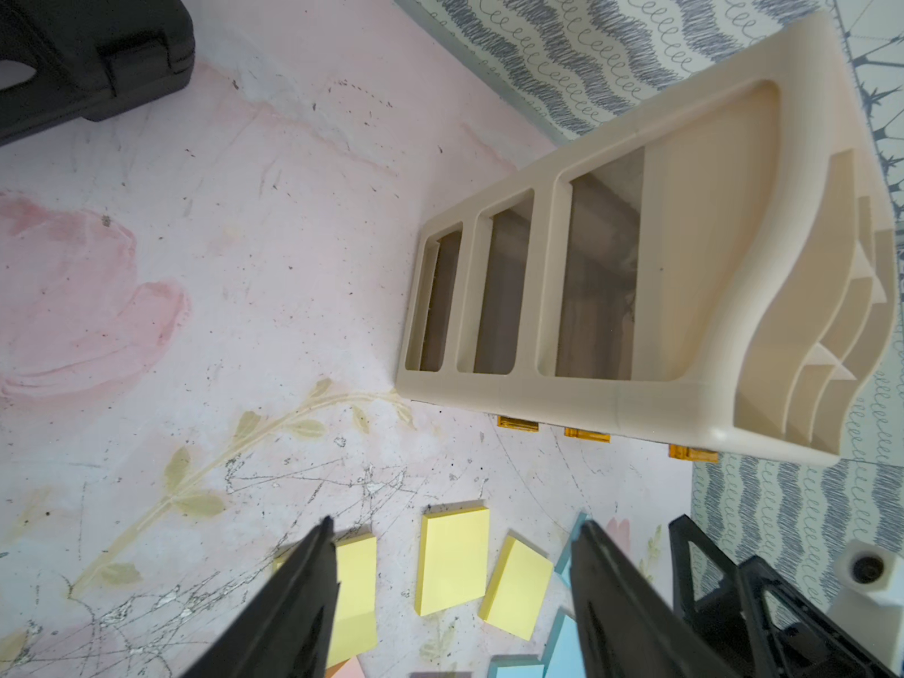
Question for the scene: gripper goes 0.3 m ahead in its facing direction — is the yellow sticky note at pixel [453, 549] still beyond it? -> No
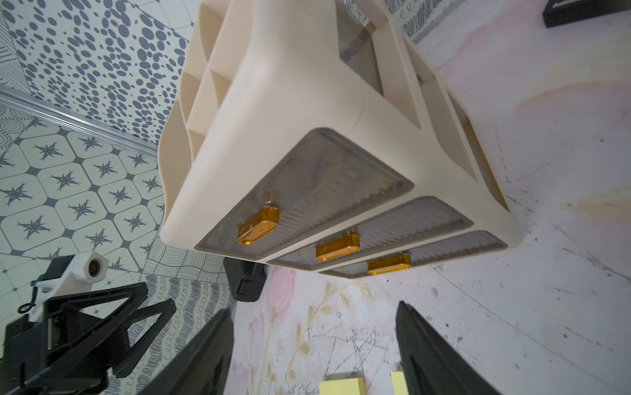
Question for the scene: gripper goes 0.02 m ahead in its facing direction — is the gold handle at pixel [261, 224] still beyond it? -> Yes
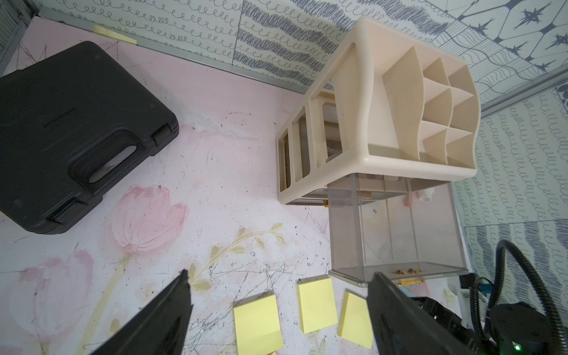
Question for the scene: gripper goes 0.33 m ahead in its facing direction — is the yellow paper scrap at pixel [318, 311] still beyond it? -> No
